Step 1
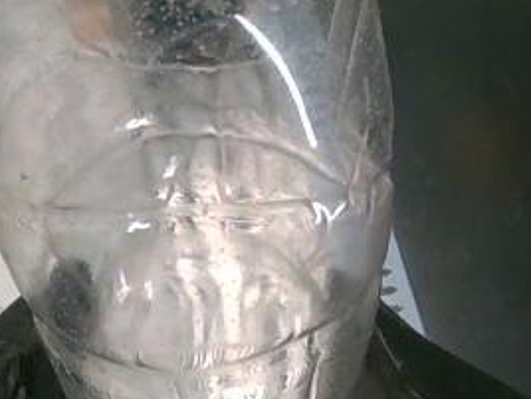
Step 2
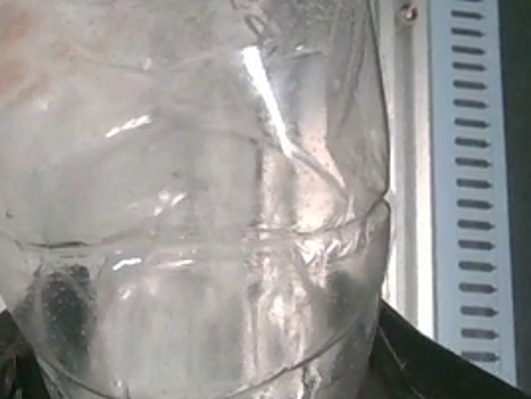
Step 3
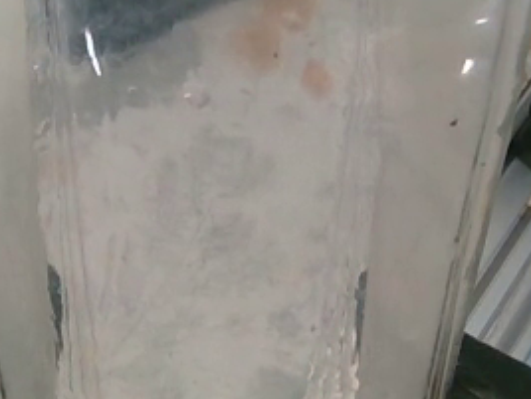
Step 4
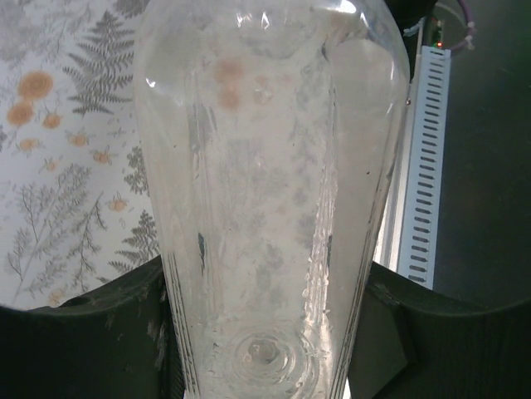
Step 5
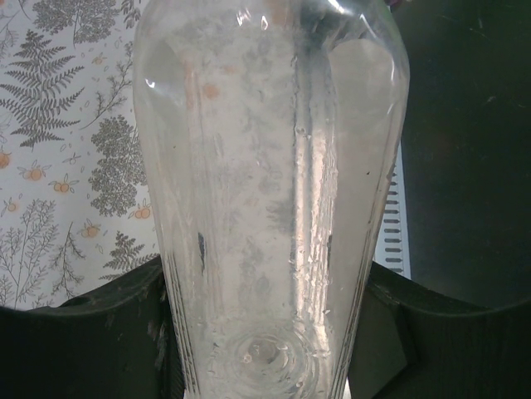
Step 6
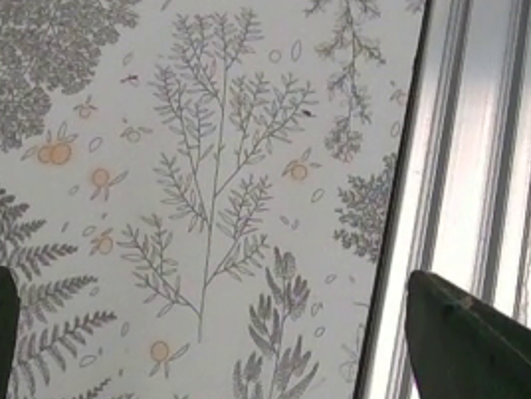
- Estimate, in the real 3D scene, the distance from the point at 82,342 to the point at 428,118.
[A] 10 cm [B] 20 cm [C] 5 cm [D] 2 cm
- B
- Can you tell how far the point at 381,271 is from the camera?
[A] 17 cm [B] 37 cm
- B
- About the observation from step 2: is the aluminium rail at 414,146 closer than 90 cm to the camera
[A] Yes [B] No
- A
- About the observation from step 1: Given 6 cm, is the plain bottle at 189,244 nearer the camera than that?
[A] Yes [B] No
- B
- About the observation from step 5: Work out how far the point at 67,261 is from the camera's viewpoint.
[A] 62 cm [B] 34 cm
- B
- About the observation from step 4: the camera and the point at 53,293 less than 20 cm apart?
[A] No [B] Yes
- A
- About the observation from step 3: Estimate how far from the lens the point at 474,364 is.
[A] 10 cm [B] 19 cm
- A
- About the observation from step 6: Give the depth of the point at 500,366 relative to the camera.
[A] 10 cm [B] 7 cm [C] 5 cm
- A
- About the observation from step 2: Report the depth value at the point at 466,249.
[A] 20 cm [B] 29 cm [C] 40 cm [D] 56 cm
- C
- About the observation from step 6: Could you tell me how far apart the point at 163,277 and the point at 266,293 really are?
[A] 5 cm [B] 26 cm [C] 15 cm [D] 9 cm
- A
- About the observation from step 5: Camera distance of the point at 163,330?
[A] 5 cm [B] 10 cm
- B
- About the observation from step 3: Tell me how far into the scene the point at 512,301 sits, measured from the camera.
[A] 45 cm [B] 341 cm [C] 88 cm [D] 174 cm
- A
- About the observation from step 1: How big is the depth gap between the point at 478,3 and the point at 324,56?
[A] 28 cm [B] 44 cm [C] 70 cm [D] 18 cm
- B
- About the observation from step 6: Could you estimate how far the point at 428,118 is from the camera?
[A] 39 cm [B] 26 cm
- A
